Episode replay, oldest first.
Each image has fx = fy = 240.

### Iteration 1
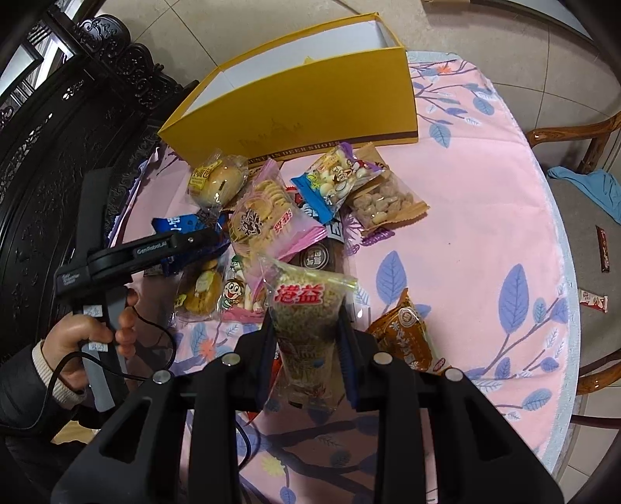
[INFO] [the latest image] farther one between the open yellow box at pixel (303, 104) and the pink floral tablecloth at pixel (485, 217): the open yellow box
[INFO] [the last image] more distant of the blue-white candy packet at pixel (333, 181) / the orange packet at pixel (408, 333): the blue-white candy packet

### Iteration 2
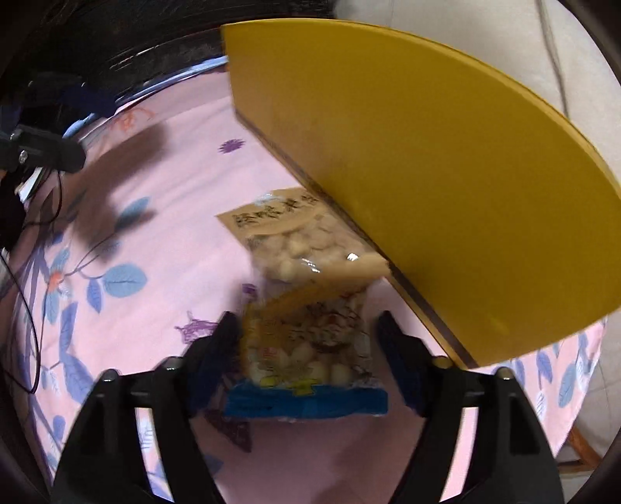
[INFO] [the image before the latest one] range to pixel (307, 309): 11 cm
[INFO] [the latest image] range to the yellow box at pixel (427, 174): 7 cm
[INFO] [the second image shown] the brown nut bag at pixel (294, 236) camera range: 12 cm
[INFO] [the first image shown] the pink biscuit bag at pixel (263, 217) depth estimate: 20 cm
